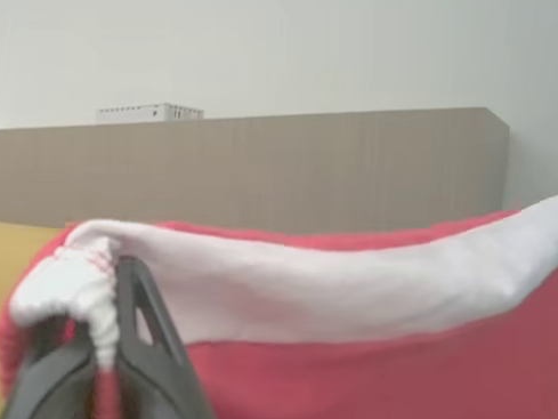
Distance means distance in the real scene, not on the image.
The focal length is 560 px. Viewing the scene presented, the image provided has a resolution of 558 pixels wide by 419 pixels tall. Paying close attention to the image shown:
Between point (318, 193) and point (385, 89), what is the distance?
0.354 m

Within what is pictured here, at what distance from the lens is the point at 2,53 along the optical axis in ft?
5.184

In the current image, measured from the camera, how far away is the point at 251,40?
1249 millimetres

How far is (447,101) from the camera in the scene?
1.097m

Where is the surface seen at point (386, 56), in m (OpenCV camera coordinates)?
(0.187, -0.283, 1.141)

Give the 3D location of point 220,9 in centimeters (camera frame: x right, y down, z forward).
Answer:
(-12.9, -44.9, 127.9)

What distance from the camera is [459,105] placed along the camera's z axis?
3.577 feet

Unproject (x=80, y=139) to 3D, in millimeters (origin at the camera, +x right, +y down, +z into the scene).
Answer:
(-392, -145, 1078)

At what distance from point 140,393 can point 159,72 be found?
4.427 feet

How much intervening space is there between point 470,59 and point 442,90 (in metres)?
0.064

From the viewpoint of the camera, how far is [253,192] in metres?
0.921

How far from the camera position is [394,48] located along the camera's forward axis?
1137mm

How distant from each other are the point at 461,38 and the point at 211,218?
533mm

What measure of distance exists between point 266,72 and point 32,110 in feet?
2.424

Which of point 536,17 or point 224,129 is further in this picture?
point 536,17

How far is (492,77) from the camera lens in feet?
3.519

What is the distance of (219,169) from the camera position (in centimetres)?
94.7

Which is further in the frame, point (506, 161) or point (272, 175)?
point (506, 161)

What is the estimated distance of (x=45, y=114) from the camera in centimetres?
149.7

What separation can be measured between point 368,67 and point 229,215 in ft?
1.395
